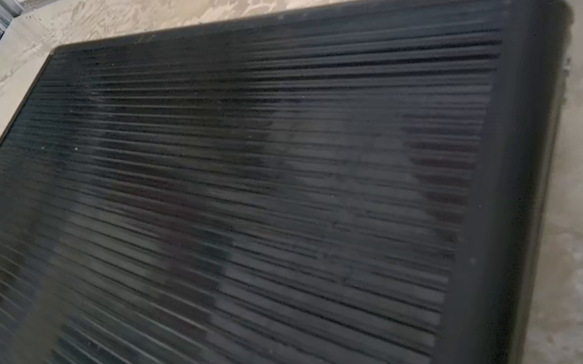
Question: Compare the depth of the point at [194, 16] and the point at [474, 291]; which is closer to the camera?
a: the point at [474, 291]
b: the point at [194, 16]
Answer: a

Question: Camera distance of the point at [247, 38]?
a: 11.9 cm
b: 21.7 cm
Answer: b

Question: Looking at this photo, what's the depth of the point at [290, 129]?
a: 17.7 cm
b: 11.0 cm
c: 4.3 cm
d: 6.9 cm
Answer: a

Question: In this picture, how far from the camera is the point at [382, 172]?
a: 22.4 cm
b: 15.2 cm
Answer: b

